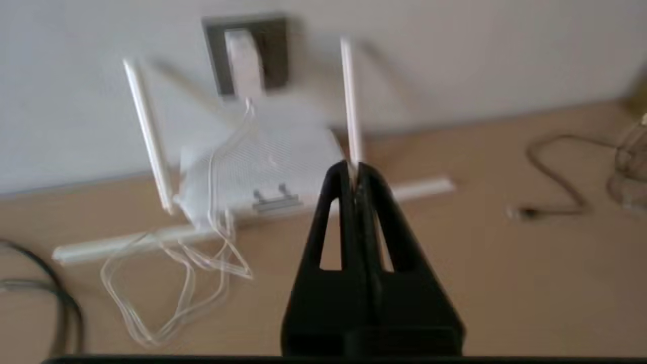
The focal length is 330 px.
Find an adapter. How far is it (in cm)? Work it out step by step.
Pixel: (245, 66)
Endpoints: (239, 30), (252, 99)
Size in pixels = sqrt((252 - 239)^2 + (99 - 30)^2) = 70 px
Actual size ≈ 7.3 cm
Distance = focal length * actual size / size in pixels = 330 * 7.3 / 70 = 34.4 cm
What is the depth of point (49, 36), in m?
0.318
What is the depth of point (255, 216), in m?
0.405
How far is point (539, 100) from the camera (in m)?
0.539
